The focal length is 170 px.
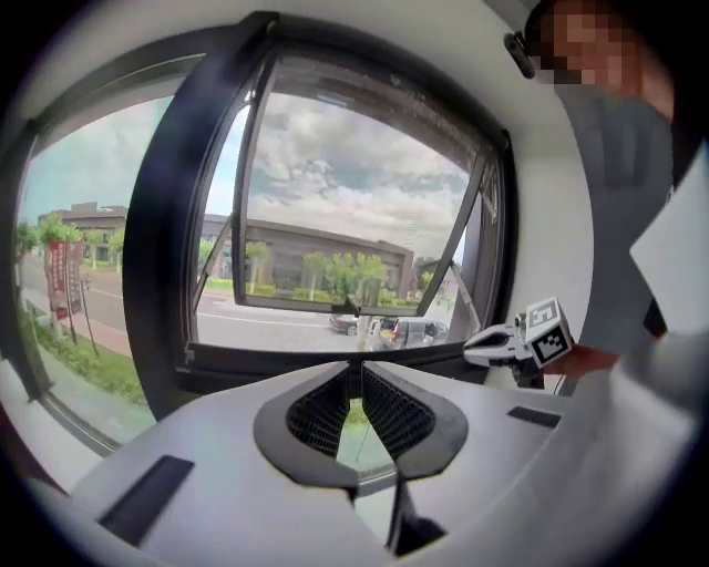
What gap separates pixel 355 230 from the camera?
52.3 centimetres

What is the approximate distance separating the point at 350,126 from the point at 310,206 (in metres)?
0.251

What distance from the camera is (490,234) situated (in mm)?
499

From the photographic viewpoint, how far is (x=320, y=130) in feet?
1.132

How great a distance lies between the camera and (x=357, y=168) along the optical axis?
16.66 inches

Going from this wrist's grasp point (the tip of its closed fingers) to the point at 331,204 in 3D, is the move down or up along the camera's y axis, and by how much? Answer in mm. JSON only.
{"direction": "up", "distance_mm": 281}

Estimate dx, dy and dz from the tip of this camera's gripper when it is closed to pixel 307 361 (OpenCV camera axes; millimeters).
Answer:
(-101, 107, 199)

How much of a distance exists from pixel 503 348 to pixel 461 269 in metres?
0.485

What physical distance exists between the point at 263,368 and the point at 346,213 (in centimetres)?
45.7

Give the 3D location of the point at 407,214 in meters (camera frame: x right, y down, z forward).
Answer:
(0.180, -0.230, 0.533)

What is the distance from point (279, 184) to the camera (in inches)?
15.74

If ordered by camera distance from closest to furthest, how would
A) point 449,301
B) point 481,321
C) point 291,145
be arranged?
point 291,145
point 481,321
point 449,301

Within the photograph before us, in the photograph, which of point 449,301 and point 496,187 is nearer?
point 496,187

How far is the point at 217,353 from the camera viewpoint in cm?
25.1

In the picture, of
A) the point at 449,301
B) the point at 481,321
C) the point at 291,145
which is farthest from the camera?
the point at 449,301

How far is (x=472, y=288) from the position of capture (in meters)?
0.575

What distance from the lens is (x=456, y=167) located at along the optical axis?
18.92 inches

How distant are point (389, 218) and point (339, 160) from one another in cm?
23.8

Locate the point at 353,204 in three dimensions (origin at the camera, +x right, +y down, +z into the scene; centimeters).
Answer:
(-0.1, -23.4, 47.8)

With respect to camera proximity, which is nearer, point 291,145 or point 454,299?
point 291,145

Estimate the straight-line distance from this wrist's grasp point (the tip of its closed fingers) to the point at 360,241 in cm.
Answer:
47.5

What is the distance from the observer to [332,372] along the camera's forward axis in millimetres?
93

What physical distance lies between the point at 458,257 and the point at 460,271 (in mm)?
63

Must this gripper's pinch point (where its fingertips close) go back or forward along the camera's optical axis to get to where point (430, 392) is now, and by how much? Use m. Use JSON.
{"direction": "back", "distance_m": 0.052}

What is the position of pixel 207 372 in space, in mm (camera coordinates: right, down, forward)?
(-274, 171, 231)

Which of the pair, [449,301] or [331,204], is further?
[449,301]

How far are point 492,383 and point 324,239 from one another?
76.7 centimetres
